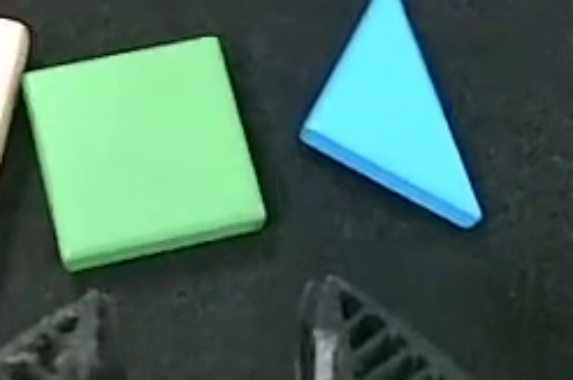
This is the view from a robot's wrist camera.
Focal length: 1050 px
**Question:** open gripper how much for the green square at (140, 140)? Round it.
**Answer:** I'd put it at 4 centimetres.

